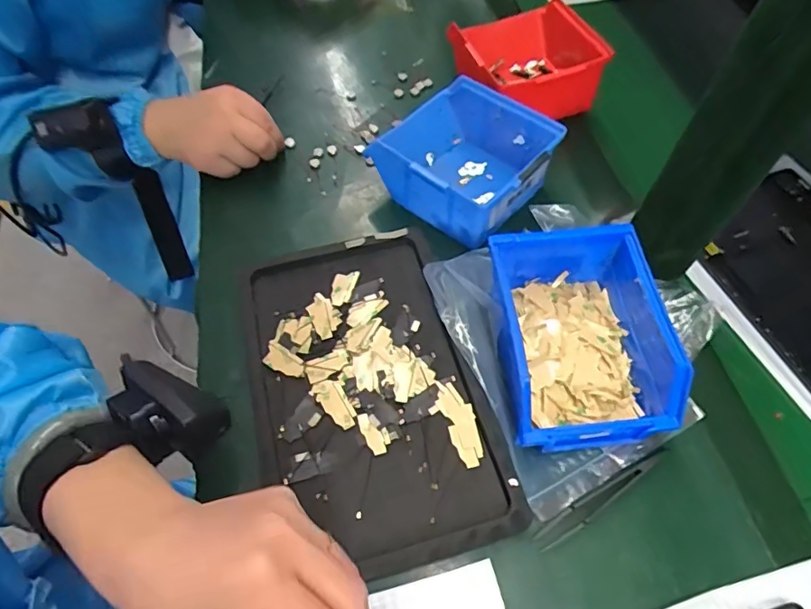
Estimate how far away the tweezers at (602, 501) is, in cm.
34.6
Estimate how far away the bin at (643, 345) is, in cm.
37.3
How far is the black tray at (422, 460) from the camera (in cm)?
38.0
